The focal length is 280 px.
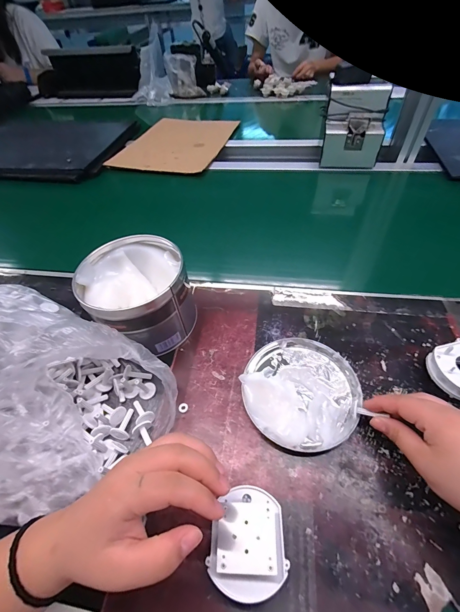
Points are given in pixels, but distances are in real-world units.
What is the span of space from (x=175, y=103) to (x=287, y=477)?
1298 millimetres

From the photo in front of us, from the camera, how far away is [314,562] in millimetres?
235

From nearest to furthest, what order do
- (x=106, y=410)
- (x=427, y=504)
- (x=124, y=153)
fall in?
(x=427, y=504), (x=106, y=410), (x=124, y=153)

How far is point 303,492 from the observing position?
10.45 inches

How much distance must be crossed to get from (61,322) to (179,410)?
0.511 ft

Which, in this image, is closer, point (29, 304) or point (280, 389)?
point (280, 389)

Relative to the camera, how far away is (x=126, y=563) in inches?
6.57

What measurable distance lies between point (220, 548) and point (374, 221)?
2.879 feet

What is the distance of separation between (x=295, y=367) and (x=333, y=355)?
0.049 m

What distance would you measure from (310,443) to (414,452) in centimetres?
9.1

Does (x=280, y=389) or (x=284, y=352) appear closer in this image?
(x=280, y=389)

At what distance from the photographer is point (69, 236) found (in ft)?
3.030

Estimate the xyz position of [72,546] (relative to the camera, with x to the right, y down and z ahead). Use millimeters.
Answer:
(-99, 151, 177)

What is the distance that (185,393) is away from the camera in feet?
1.101

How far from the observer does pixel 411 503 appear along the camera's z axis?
0.255 meters

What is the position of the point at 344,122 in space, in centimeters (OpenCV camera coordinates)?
(25.8, -41.5, 63.4)

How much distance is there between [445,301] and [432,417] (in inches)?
9.26

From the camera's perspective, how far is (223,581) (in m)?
0.213

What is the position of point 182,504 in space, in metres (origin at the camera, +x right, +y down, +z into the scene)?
(-0.029, 0.122, 0.173)

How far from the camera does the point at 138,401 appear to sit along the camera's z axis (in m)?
0.328

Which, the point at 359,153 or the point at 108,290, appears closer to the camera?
the point at 108,290

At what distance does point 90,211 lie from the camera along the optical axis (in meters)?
0.854

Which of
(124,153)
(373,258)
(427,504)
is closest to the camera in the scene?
(427,504)
